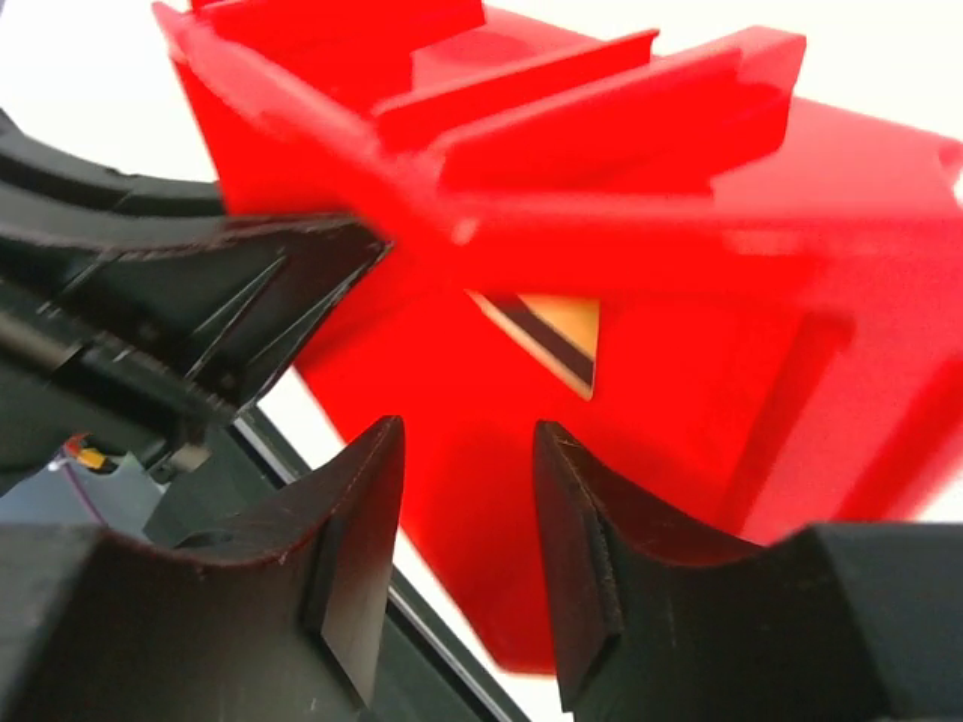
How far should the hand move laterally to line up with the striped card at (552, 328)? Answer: 2.6 centimeters to the right
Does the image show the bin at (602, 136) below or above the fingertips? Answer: Above
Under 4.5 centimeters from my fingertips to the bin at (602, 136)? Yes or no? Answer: No
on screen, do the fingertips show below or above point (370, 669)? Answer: Above
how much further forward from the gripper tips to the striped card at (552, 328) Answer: 4.5 centimeters
